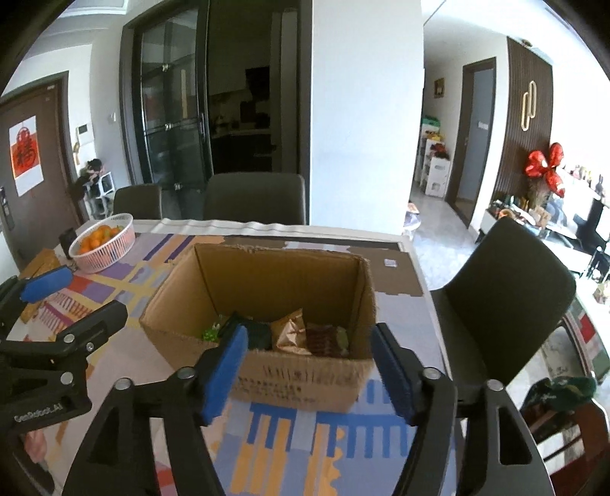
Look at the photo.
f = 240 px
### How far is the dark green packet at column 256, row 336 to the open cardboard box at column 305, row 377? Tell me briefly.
Close to 15.7 centimetres.

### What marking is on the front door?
A red design on a white poster

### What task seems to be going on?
Robot arms seem to be packing or unpacking snack packets in a cardboard box.

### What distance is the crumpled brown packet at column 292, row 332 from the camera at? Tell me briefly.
Depth: 27.9 centimetres.

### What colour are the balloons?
Red

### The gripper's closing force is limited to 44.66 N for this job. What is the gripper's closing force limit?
44.66 N

